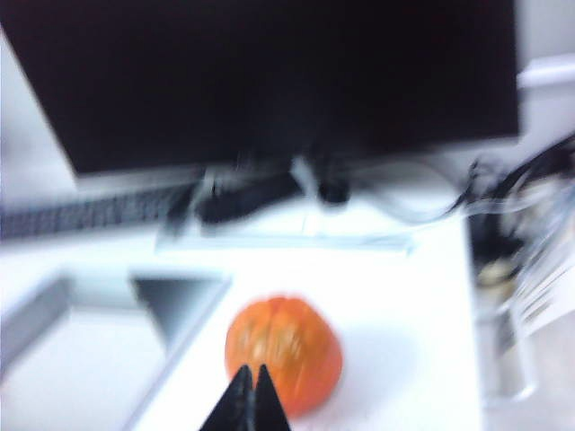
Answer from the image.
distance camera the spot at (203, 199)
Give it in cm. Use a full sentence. The camera is separated from the spot at (203, 199) by 55 cm.
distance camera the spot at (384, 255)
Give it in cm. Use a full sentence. The camera is separated from the spot at (384, 255) by 39 cm.
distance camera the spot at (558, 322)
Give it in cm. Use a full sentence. The camera is separated from the spot at (558, 322) by 35 cm.
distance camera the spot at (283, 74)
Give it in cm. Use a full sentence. The camera is separated from the spot at (283, 74) by 40 cm.
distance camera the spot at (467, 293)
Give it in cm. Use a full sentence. The camera is separated from the spot at (467, 293) by 33 cm.
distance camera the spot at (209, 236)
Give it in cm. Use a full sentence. The camera is separated from the spot at (209, 236) by 52 cm.
